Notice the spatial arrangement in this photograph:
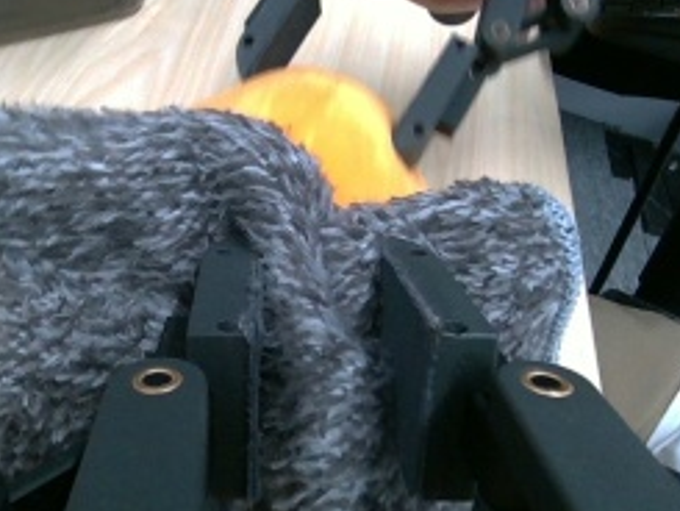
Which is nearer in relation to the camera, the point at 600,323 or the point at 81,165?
the point at 81,165

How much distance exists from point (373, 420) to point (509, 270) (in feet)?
0.105

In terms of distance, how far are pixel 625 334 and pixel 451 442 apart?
36.4cm

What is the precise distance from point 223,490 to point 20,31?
32.1 cm

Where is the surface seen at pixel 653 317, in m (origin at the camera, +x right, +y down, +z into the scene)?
(0.201, 0.040, 0.419)

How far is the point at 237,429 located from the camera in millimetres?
74

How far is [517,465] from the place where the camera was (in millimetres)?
65

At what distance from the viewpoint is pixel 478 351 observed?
75 mm

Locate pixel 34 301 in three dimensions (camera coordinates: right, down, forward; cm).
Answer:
(-4.3, 0.7, 8.1)

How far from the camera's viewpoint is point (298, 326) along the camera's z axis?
86mm

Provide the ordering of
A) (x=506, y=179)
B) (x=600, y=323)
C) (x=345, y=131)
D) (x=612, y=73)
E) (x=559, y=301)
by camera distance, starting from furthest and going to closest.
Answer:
(x=612, y=73) > (x=600, y=323) > (x=506, y=179) > (x=345, y=131) > (x=559, y=301)

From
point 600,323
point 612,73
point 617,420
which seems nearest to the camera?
point 617,420

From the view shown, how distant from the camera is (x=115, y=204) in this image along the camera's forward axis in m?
0.079

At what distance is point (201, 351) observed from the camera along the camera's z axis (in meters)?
0.070

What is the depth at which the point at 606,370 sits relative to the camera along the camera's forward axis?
38.1cm

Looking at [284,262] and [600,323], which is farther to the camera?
[600,323]

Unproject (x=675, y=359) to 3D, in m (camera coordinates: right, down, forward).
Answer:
(0.203, 0.063, 0.397)

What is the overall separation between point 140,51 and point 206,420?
0.315m

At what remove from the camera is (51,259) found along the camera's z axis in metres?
0.081

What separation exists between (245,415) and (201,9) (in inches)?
13.80

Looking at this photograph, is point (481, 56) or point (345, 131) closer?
point (345, 131)

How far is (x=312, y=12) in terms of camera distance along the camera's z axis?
189mm
